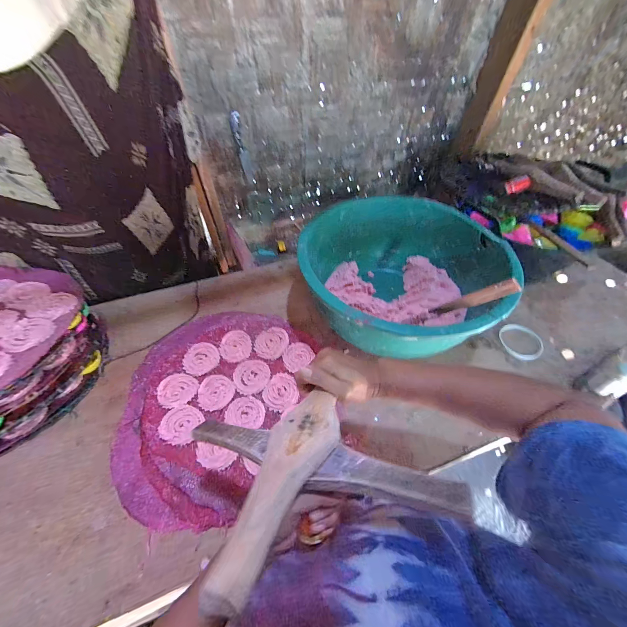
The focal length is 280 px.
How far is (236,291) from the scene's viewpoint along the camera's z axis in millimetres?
791

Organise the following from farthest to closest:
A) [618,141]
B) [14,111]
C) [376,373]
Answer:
1. [618,141]
2. [14,111]
3. [376,373]

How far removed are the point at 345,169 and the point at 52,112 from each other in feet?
2.339

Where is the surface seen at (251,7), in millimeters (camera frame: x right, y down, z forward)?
(-127, -623, 563)

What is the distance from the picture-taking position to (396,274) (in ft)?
2.689

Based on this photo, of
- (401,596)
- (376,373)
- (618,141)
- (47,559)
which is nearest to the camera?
(401,596)

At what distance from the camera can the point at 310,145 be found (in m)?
0.807

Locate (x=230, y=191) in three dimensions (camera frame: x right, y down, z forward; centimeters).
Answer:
(-25.1, -37.1, 83.9)

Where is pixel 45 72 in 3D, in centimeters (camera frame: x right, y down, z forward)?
(-43.7, -39.3, 45.2)

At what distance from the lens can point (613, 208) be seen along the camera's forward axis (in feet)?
2.034

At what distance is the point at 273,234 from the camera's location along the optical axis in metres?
0.996

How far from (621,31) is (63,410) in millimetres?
1718

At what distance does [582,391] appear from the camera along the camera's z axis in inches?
22.64

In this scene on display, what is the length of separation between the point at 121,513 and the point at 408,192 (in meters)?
1.196

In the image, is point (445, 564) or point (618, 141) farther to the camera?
point (618, 141)

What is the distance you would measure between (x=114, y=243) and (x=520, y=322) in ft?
3.443

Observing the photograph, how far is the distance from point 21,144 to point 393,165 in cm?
95.0

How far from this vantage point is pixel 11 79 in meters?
0.447

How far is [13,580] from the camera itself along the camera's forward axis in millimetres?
398

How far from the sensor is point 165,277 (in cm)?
78.3

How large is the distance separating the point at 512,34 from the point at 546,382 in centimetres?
83.8

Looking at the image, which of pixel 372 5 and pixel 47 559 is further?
pixel 372 5

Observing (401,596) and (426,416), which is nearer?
(401,596)
